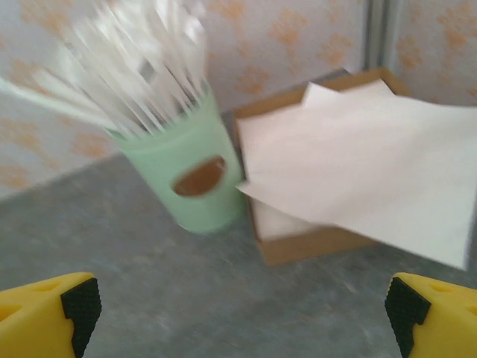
In image terms, the vertical direction the straw holder at x=185, y=178 must move to reach the napkin box at x=313, y=243 is down.
Moving the straw holder at x=185, y=178 over to the napkin box at x=313, y=243 requires a horizontal shift in the frame to the right.
